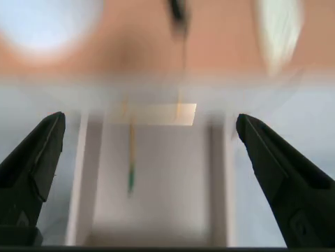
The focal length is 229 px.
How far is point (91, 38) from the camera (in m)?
0.306
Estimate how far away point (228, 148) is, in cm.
51.3
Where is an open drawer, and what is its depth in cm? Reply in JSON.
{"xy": [154, 174], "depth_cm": 64.5}
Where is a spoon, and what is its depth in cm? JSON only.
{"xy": [177, 14], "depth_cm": 29.6}
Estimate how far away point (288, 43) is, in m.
0.269
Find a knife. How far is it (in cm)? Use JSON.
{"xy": [280, 28], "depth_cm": 27.3}
